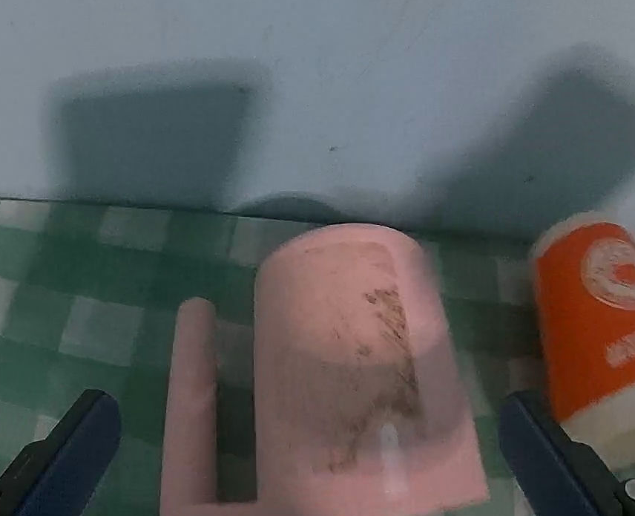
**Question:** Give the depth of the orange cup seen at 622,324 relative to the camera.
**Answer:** 0.146 m

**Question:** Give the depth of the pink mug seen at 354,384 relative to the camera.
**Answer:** 0.128 m

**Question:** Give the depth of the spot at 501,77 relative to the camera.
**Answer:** 0.183 m

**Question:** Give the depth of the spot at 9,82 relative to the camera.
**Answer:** 0.179 m

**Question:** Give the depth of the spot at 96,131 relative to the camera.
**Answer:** 0.211 m

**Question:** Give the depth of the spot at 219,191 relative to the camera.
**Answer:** 0.250 m

